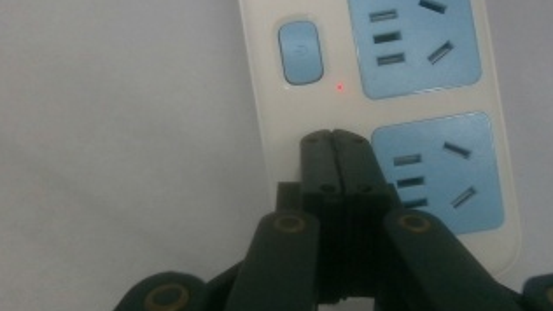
| grip width for the blue switch at x=301, y=62 | 1.1 centimeters |
| Euclidean the blue switch at x=301, y=62–the power strip at x=363, y=6 | 2.4 centimeters |
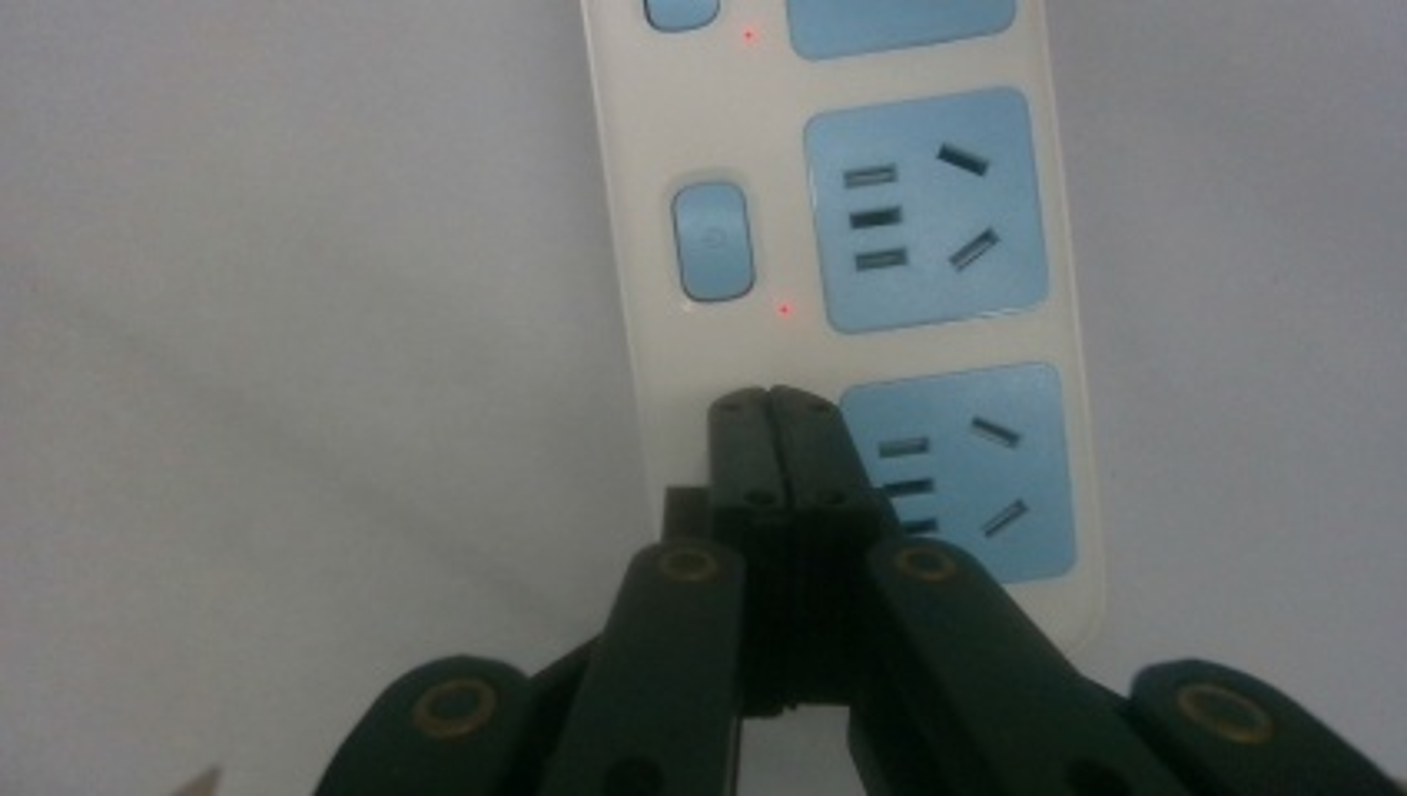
| Euclidean the power strip at x=834, y=147–the blue switch at x=711, y=207 | 2.1 centimeters |
